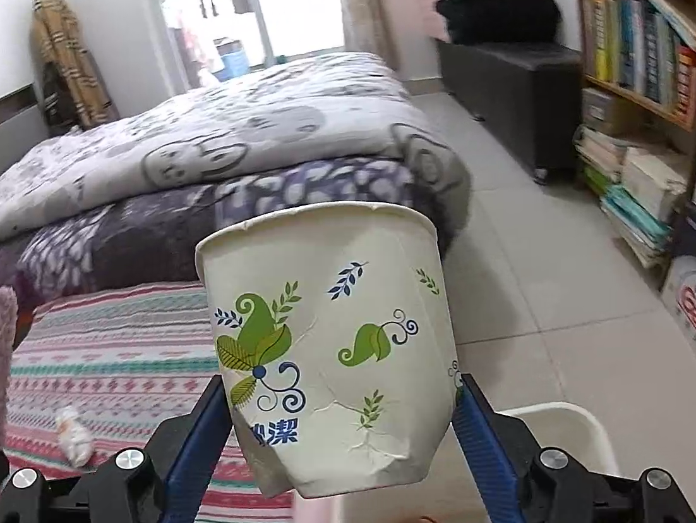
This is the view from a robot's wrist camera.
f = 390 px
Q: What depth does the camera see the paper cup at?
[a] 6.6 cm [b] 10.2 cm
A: [b]
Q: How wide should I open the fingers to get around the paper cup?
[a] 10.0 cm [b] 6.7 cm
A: [b]
